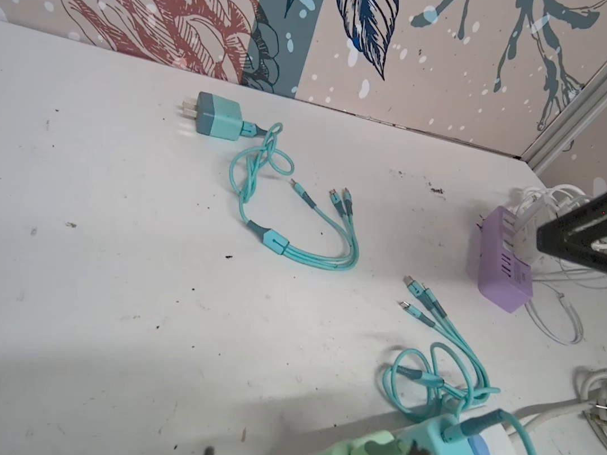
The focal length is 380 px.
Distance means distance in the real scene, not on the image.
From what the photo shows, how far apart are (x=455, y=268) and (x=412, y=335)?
13.4cm

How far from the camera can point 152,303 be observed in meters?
0.271

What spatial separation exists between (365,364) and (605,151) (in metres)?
0.710

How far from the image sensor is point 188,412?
0.233 meters

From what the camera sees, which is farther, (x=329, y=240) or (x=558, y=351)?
(x=558, y=351)

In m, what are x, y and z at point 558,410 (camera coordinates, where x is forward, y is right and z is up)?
(0.355, 0.249, -0.167)

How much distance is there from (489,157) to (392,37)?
0.295 meters

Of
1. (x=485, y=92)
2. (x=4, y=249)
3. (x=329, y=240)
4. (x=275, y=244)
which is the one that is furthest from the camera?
(x=485, y=92)

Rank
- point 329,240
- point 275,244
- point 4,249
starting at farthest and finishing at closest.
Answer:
1. point 329,240
2. point 275,244
3. point 4,249

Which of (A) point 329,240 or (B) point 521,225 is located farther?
(B) point 521,225

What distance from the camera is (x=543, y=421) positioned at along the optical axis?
0.338 meters

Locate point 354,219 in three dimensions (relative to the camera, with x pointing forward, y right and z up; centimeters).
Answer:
(43.3, 5.9, 0.7)

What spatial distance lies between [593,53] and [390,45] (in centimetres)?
40.1

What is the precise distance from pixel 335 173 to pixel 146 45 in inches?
11.31

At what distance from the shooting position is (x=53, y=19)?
46.0 cm

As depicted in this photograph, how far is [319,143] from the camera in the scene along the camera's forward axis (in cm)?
51.2

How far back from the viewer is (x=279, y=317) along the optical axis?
1.005 feet

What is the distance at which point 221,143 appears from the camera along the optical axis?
0.427 meters

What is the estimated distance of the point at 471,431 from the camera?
0.200 meters

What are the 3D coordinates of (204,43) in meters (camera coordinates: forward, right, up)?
(0.524, -0.130, 0.227)

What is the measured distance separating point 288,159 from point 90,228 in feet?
0.760

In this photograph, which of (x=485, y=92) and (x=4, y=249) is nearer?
(x=4, y=249)

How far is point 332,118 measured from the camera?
0.572 metres
